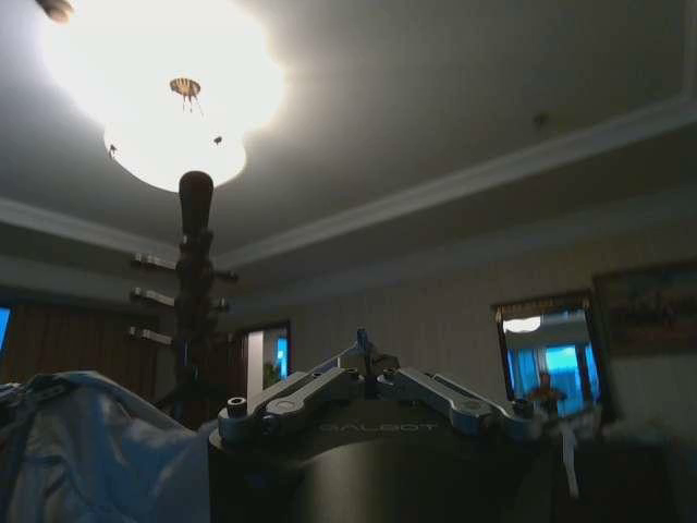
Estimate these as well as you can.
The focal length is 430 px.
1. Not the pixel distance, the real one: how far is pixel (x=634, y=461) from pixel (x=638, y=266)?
1.36 m
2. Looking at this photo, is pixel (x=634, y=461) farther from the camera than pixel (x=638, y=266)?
no
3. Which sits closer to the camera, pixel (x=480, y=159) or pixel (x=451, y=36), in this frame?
pixel (x=451, y=36)
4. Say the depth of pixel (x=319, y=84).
2.01 m
